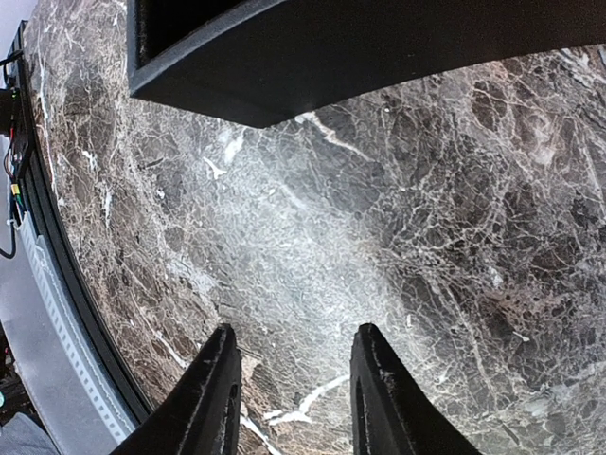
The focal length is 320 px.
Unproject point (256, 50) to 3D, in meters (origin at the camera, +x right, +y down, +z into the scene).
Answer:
(-0.010, -0.047, 0.077)

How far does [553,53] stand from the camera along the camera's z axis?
0.088 m

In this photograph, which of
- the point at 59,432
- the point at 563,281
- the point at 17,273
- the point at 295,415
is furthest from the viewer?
the point at 59,432

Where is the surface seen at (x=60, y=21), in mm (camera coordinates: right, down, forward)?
(-272, -241, 257)

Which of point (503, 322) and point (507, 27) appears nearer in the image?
point (507, 27)

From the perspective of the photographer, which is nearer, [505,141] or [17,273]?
[505,141]

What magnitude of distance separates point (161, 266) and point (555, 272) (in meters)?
0.208

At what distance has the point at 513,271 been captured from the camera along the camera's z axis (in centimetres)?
10.6

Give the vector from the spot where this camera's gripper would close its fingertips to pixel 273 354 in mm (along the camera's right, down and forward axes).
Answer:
(-12, 36, 80)

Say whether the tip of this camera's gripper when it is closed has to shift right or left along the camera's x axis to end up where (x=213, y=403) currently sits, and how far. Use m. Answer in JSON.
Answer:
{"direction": "left", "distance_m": 0.017}

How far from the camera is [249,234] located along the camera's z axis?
15.9 cm

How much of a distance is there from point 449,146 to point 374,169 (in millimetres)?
32

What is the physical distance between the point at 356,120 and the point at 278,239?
0.064 m

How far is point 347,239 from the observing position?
13.7 centimetres

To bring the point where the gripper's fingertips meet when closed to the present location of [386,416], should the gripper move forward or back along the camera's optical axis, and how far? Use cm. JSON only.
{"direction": "back", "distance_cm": 3.1}

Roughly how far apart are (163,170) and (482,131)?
0.555 feet

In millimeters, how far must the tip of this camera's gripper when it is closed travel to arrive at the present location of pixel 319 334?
70

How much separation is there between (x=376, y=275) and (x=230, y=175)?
0.282 ft

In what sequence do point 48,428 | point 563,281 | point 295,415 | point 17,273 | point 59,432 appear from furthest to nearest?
point 48,428, point 59,432, point 17,273, point 295,415, point 563,281

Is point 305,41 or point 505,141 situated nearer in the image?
point 305,41

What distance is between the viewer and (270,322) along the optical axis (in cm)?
15.9

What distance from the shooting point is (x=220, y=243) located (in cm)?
16.8

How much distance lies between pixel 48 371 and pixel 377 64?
20.33 inches

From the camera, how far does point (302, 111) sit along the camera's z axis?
0.444 ft

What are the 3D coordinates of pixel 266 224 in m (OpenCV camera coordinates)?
(-0.013, -0.002, 0.154)

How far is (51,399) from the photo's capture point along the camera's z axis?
0.364 meters

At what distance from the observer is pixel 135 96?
0.275 ft
